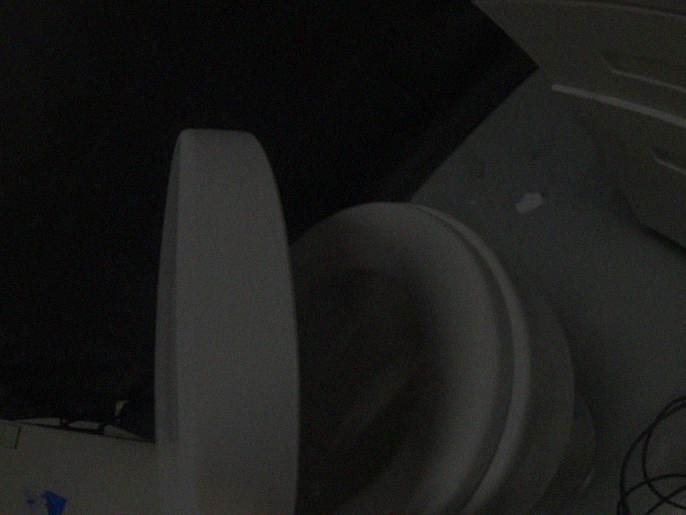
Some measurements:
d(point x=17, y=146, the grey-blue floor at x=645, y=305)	97 centimetres
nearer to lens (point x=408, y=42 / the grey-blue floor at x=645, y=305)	The grey-blue floor at x=645, y=305
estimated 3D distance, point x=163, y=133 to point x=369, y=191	47 centimetres
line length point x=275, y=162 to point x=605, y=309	68 centimetres
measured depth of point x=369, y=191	103 centimetres
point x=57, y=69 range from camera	61 centimetres
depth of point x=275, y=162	90 centimetres
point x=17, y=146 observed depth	65 centimetres
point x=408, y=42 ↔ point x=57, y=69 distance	65 centimetres
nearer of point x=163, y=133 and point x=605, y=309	Point x=605, y=309
